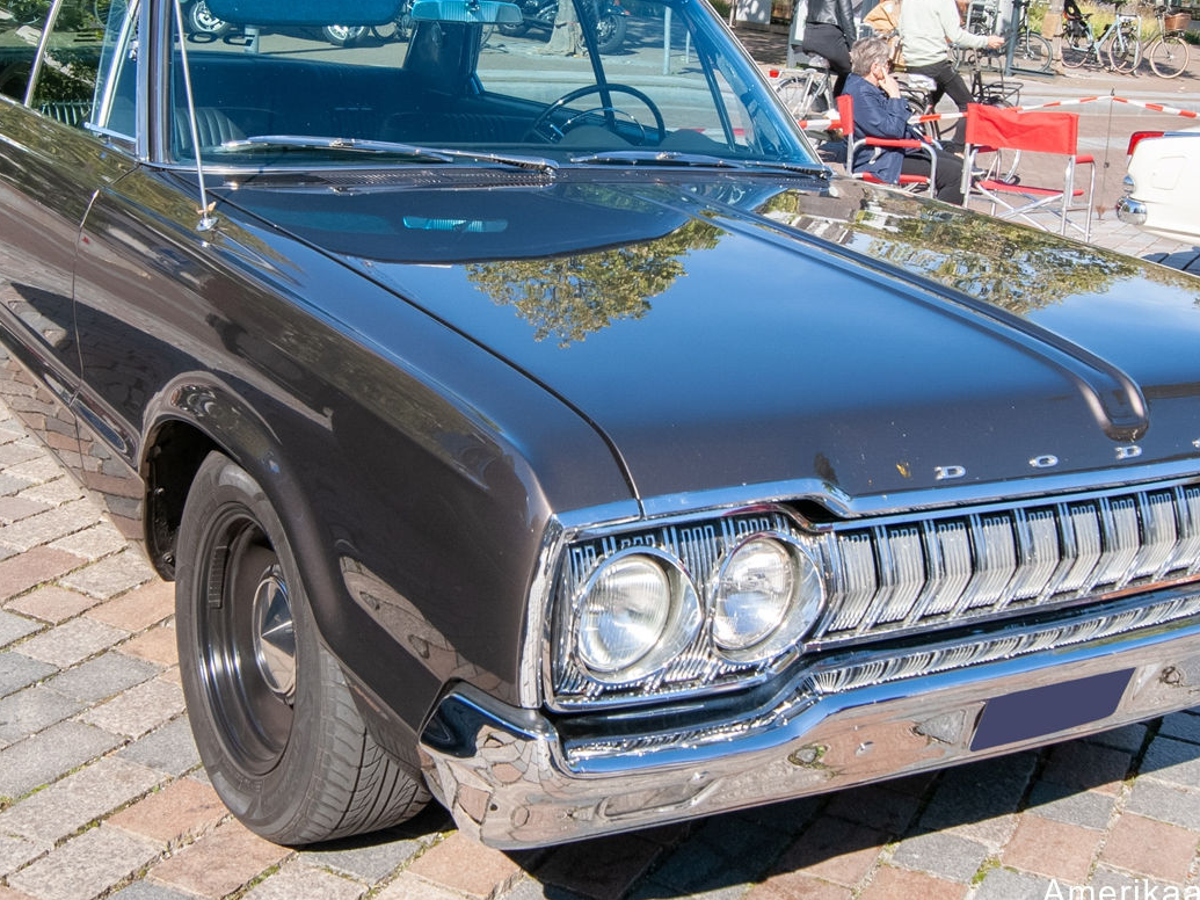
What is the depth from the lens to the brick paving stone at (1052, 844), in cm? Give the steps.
Opposite edges: (1006, 844), (1091, 864)
Physical size across the view ≈ 16.7 cm
Size in pixels = √((1091 − 1006)² + (864 − 844)²) = 87 px
Focal length ≈ 1600 px
Distance from the camera = focal length × physical size / size in pixels = 1600 × 16.7 / 87 = 307.1 cm
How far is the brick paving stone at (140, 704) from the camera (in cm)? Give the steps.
Opposite edges: (85, 720), (175, 671)
Physical size across the view ≈ 21.8 cm
Size in pixels = √((175 − 85)² + (720 − 671)²) = 102 px
Distance from the camera = focal length × physical size / size in pixels = 1600 × 21.8 / 102 = 342.0 cm
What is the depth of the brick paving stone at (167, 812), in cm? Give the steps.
Opposite edges: (121, 829), (207, 783)
Physical size across the view ≈ 18.3 cm
Size in pixels = √((207 − 121)² + (829 − 783)²) = 98 px
Distance from the camera = focal length × physical size / size in pixels = 1600 × 18.3 / 98 = 298.8 cm
